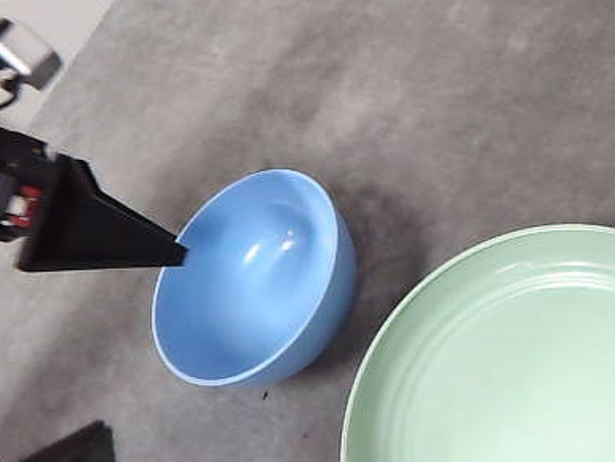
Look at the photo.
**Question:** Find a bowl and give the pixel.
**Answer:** (245, 280)

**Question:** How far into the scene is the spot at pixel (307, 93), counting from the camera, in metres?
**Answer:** 0.549

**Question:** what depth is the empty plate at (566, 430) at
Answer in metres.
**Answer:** 0.314

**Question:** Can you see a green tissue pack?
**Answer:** no

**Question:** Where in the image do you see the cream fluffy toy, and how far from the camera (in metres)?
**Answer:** no cream fluffy toy visible

